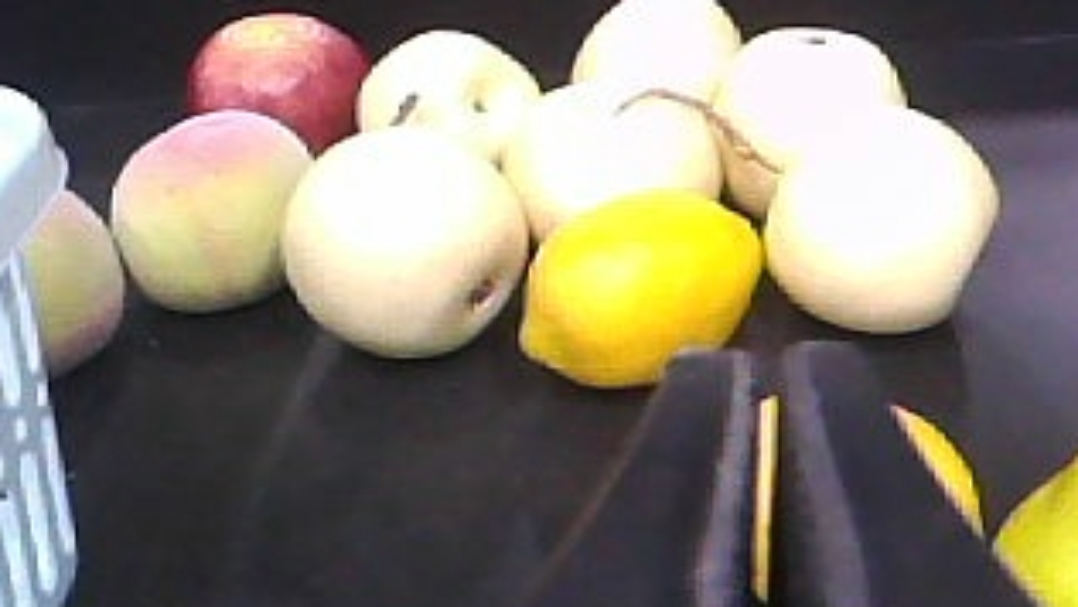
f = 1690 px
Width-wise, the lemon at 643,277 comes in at 79 mm.
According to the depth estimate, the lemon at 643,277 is 575 mm from the camera.
